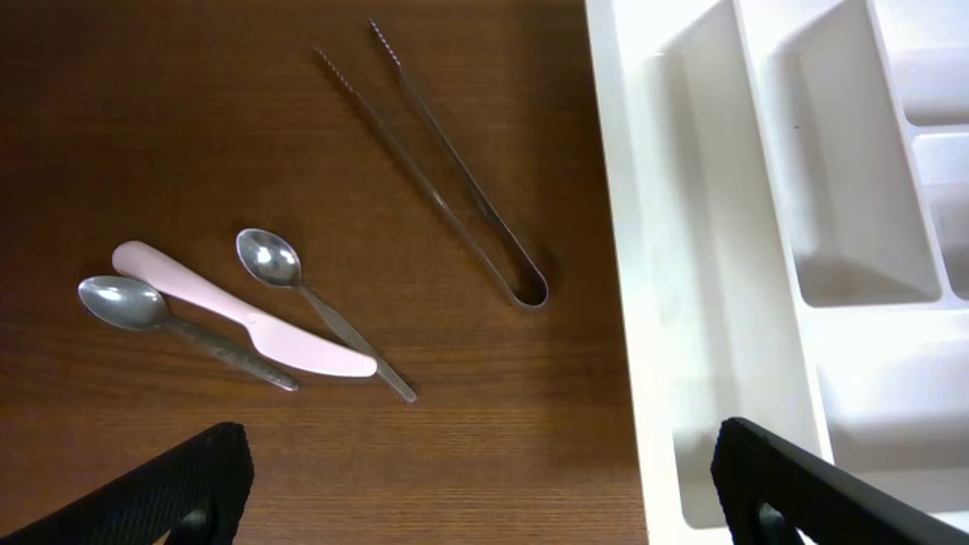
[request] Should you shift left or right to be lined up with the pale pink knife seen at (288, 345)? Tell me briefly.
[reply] Left for the pale pink knife.
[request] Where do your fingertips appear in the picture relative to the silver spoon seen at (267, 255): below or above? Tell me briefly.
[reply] The fingertips appear below the silver spoon seen at (267, 255) in the picture.
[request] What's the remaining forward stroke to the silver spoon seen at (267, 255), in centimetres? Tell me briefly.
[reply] 18.7cm forward.
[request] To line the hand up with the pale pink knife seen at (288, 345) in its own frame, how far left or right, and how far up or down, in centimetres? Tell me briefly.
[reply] Move the gripper 11.5cm to the left and 9.1cm down.
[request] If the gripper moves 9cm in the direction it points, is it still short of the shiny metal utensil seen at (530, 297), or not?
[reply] Yes.
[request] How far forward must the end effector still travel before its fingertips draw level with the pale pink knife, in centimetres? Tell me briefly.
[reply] 16.8cm ahead.
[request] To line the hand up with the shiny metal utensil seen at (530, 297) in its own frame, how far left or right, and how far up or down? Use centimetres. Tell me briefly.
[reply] Shift 2.8cm to the right and 7.2cm down.
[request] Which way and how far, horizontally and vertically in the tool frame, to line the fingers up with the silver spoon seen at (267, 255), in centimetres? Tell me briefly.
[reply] Shift 12.6cm to the left and 4.2cm down.
